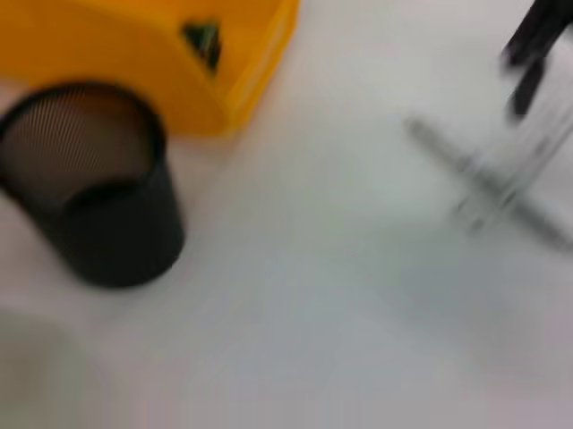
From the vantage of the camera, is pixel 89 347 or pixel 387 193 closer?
pixel 89 347

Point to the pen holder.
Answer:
(90, 197)

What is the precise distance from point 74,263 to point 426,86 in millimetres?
293

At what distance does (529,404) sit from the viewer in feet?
1.02

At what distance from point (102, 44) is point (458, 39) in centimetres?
29.4

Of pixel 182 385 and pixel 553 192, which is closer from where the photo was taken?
pixel 182 385

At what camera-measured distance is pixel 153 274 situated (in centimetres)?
33.4

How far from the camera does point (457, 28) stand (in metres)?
0.47

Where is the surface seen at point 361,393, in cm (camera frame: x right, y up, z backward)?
(4.6, -10.1, -31.1)

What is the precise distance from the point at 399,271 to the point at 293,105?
15.4cm

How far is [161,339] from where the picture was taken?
32.3 cm

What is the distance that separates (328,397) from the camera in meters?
0.31

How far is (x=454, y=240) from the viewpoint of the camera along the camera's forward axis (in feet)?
1.19

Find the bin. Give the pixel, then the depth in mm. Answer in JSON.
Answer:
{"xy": [135, 54], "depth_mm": 320}

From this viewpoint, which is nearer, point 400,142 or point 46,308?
point 46,308

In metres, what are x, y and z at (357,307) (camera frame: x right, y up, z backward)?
(0.047, -0.056, -0.336)

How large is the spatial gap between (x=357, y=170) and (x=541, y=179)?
13.1cm

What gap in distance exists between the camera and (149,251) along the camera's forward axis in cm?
30.9

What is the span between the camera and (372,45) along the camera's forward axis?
17.91 inches
